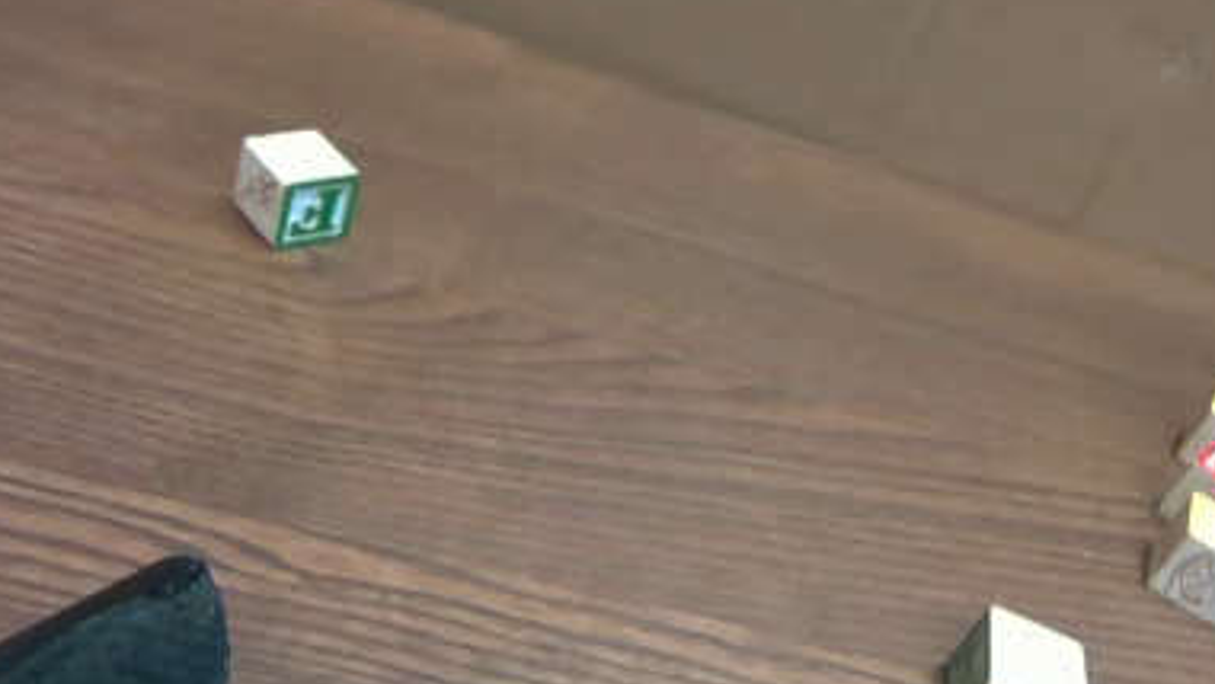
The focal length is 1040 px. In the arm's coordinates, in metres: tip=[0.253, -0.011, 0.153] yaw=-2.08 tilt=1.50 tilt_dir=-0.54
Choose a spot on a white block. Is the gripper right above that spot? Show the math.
White block: at (1210, 548)
Going straight down, the gripper lands: below the image
Error right in the image ≈ 0.233 m
Error up in the image ≈ 0.207 m
Image right, in the arm's axes = (cos(yaw), sin(yaw)) = (cos(-2.08), sin(-2.08)) = (-0.487, -0.873)
Image up, in the arm's axes = (-sin(yaw), cos(yaw)) = (0.873, -0.487)
Move = error right · image right + error up · image up = 0.233 · (-0.487, -0.873) + 0.207 · (0.873, -0.487) = (0.067, -0.304) m
Target = tip + move = (0.253, -0.011) + (0.067, -0.304) = (0.320, -0.315) m
Distance to move = √(0.067² + (-0.304)²) = 0.311 m
Lined up (within 0.02 m)? 0.311 ≥ 0.02, so no
